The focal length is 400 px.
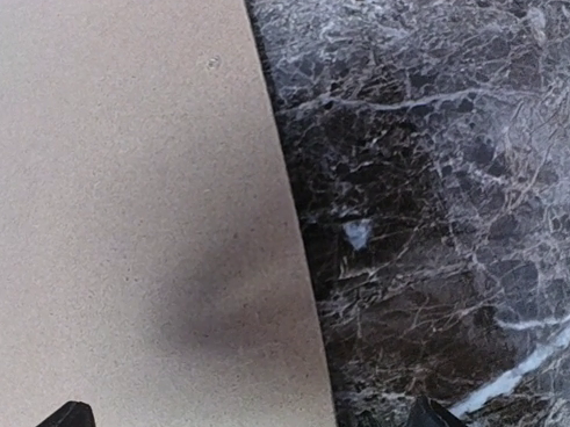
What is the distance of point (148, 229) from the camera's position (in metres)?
0.121

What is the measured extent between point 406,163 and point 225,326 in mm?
69

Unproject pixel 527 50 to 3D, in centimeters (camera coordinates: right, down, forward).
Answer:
(7.1, -4.7, 9.4)

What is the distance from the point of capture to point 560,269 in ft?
0.293

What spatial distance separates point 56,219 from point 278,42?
0.102 m

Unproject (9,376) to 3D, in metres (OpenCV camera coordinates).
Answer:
(-0.124, 0.074, 0.140)

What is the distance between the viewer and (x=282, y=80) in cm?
11.4

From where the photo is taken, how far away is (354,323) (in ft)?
0.342

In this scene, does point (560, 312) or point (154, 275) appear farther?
point (154, 275)

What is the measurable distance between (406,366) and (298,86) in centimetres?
8.4

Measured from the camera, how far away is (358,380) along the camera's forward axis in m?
0.103

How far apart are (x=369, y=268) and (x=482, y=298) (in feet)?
0.105

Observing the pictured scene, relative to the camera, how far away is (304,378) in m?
0.102

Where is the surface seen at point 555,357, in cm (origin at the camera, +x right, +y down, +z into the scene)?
(7.5, 3.8, 8.7)

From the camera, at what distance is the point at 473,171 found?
0.321ft

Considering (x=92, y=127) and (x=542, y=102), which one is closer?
(x=542, y=102)

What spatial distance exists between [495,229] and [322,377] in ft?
0.200

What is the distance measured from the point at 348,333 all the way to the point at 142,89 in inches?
4.01

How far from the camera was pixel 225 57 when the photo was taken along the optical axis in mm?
116

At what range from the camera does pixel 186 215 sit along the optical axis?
11.8cm
